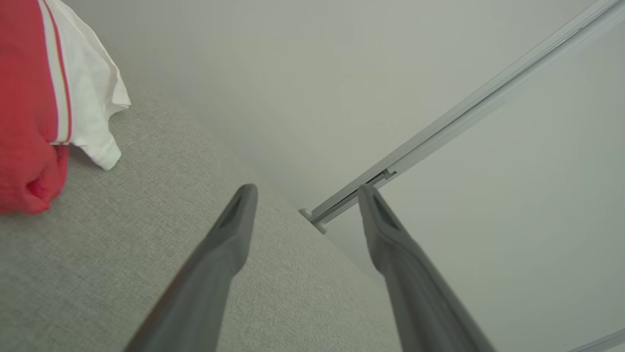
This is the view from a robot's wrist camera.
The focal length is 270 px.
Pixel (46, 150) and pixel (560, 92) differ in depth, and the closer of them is pixel (46, 150).
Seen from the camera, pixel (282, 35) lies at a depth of 23.2 inches.
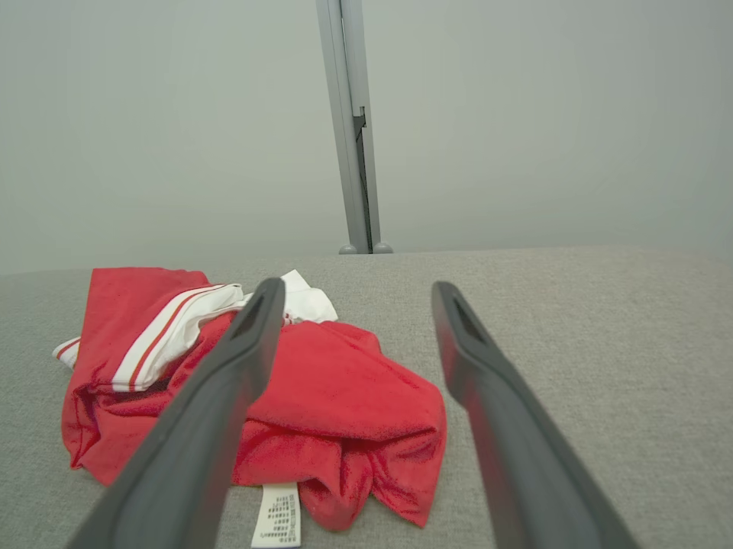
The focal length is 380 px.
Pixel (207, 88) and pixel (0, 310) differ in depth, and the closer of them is pixel (0, 310).
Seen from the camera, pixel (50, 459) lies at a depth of 8.9 inches.
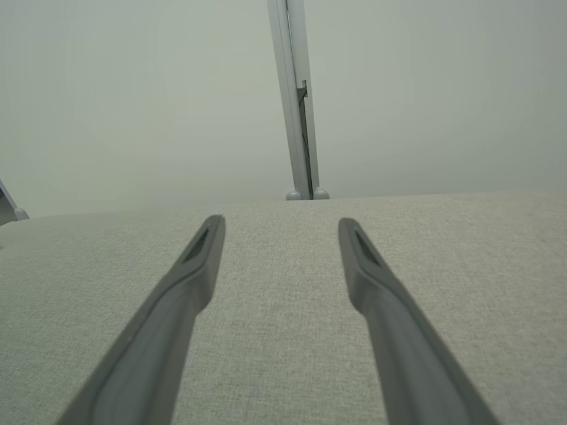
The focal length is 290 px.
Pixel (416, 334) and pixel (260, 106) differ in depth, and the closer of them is pixel (416, 334).
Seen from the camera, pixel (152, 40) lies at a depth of 24.2 inches.
